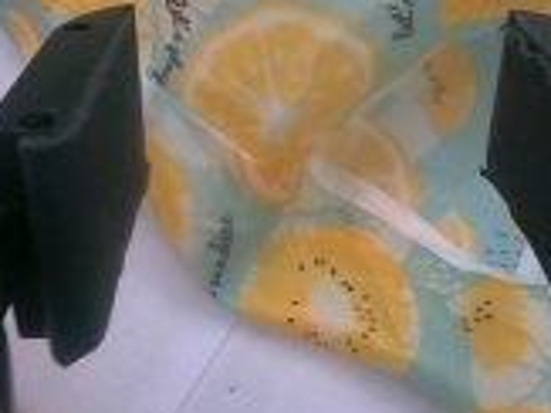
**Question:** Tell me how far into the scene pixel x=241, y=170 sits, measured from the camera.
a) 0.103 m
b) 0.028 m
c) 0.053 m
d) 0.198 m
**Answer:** d

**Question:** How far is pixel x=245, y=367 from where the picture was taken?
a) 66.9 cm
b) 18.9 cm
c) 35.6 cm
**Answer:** b

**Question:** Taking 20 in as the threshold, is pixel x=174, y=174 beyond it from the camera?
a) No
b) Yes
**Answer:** a

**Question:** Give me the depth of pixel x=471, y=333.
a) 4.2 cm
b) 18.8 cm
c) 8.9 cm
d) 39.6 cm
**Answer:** b

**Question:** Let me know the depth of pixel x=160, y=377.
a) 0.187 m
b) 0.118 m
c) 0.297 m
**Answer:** a

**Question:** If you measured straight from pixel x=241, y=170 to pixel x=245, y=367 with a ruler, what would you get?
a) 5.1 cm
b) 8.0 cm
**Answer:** a

